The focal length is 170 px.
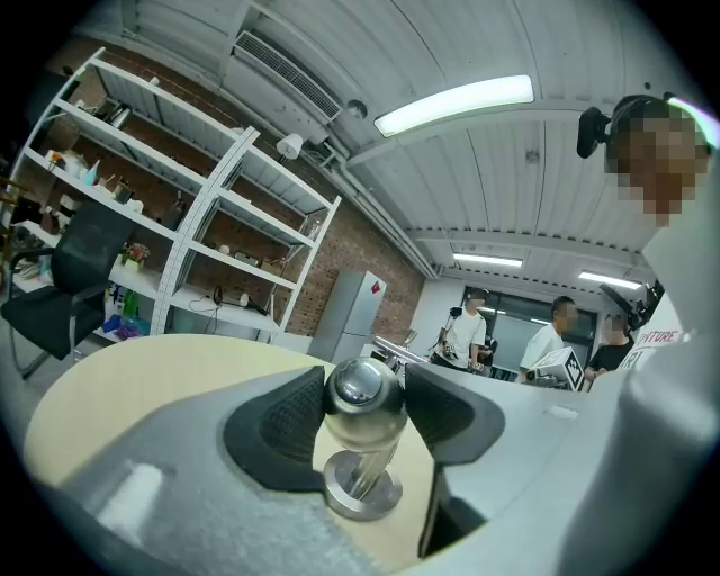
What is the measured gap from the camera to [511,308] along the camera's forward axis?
3.316 meters

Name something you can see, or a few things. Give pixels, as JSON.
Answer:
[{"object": "chrome ball knob", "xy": [363, 389]}]

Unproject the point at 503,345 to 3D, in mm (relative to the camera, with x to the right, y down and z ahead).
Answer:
(3402, 1422, 3199)

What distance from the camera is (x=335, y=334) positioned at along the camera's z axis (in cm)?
205.9

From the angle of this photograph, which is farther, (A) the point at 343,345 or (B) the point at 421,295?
(B) the point at 421,295

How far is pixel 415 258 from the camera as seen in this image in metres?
3.582

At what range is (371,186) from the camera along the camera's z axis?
2411mm

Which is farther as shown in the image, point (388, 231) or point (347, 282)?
point (388, 231)

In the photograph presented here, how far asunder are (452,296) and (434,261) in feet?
3.435

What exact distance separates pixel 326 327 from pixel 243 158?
6.813ft

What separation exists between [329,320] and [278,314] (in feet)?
2.163

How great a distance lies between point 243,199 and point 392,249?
109.07 inches

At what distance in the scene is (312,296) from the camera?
225.9 centimetres

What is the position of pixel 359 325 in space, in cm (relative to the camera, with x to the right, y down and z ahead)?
(-1.1, 51.4, 216.9)

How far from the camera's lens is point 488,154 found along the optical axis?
116.2cm

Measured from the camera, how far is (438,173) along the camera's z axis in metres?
1.702

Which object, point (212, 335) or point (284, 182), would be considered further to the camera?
point (284, 182)

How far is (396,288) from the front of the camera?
369.3 centimetres
